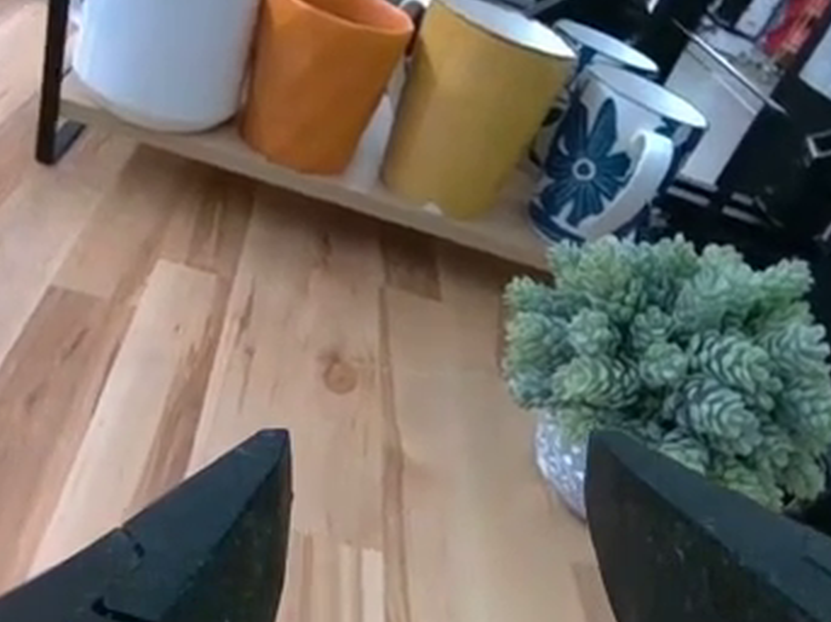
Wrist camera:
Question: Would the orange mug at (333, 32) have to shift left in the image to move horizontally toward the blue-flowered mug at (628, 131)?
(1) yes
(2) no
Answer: (2)

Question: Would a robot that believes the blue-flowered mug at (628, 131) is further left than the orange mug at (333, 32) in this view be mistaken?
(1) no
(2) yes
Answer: (2)

